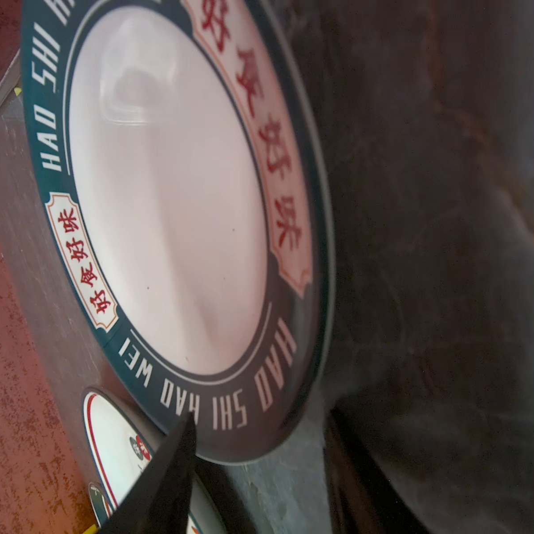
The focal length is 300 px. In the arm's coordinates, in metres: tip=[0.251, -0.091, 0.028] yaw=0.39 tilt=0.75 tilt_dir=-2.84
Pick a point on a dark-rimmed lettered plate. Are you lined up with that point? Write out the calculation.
Dark-rimmed lettered plate: at (167, 207)
Going straight down, the gripper lands at: (253, 431)
Offset right in the image ~ -0.053 m
Offset up in the image ~ 0.056 m
Image right, in the arm's axes = (cos(yaw), sin(yaw)) = (cos(0.39), sin(0.39)) = (0.925, 0.380)
Image up, in the arm's axes = (-sin(yaw), cos(yaw)) = (-0.380, 0.925)
Move = offset right * image right + offset up * image up = -0.053 * (0.925, 0.380) + 0.056 * (-0.380, 0.925) = (-0.070, 0.032) m
Goal = tip + move = (0.251, -0.091) + (-0.070, 0.032) = (0.181, -0.059) m
Length of the move = sqrt((-0.070)**2 + 0.032**2) = 0.077 m
Lined up (within 0.02 m)? 0.077 >= 0.02, so no
